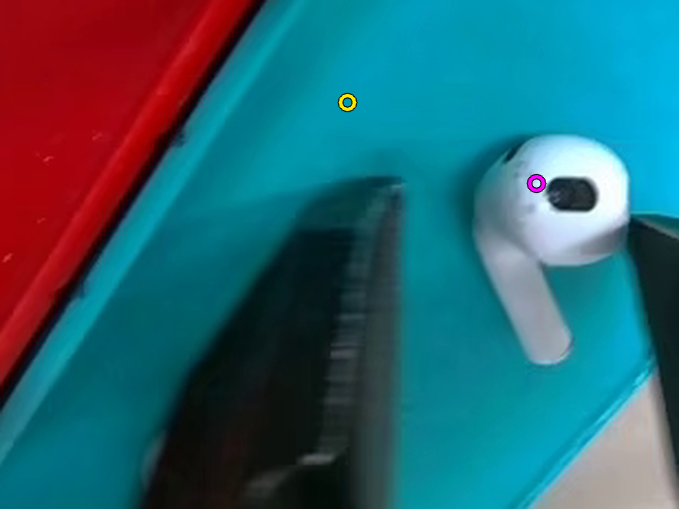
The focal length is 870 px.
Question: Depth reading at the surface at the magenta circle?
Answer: Depth: 97 millimeters.

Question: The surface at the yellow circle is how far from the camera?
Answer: Looks like 103 millimeters.

